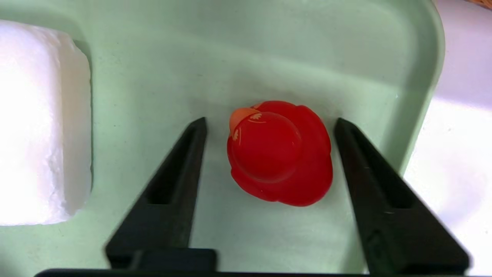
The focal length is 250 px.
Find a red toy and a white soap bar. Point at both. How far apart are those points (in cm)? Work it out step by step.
Red toy: at (279, 145), depth ≈ 9.7 cm
White soap bar: at (45, 74), depth ≈ 9.8 cm
Difference across the image ≈ 9.6 cm
Depth difference = 9.8 − 9.7 = 0.1 cm
Total distance = √(difference across the image² + depth difference²) = √(9.6² + 0.1²) = 9.6 cm
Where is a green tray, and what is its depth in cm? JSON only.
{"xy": [193, 58], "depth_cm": 12.6}
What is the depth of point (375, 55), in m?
0.125
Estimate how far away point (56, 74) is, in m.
0.100
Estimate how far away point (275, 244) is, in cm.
14.1
